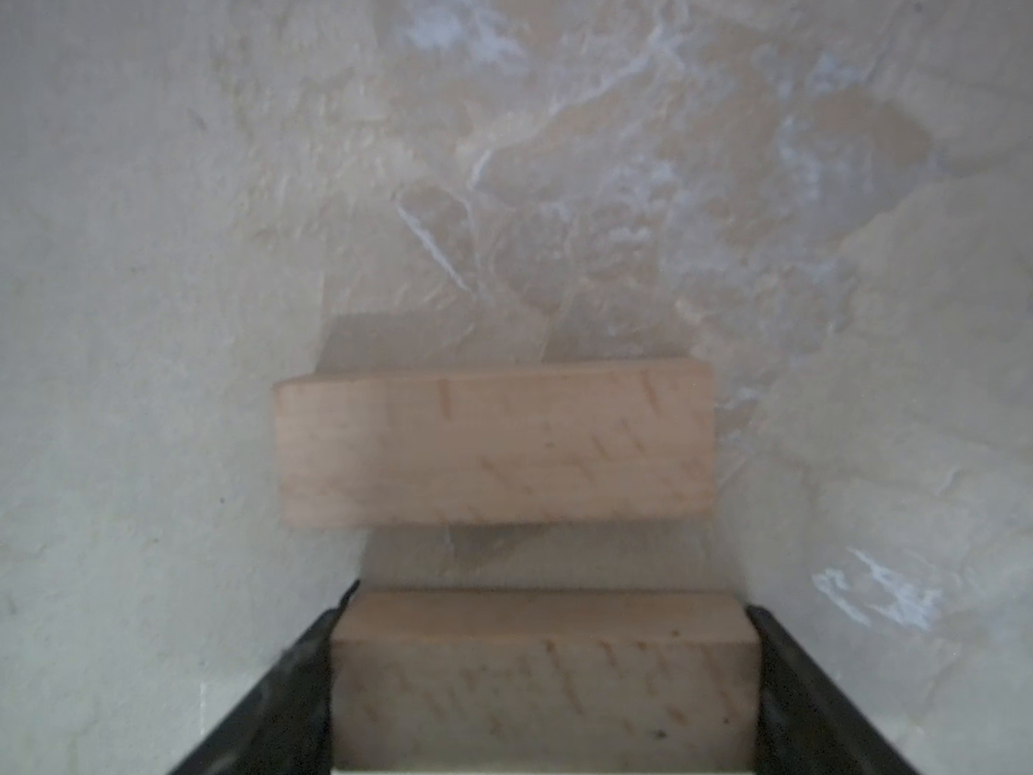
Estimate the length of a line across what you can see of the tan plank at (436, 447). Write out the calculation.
True size ≈ 7.4 cm
Opposite edges: (277, 453), (713, 437)
Apparent size = √((713 - 277)² + (453 - 437)²) = 436 px
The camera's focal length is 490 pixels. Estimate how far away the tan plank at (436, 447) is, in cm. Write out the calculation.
Distance from the camera = focal length · true size / apparent size = 490 · 7.4 / 436 = 8.3 cm
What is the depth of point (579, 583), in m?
0.10
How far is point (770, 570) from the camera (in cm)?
9.7
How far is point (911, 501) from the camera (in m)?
0.10
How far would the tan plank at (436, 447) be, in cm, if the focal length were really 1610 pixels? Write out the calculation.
Distance from the camera = focal length · true size / apparent size = 1610 · 7.4 / 436 = 27.3 cm
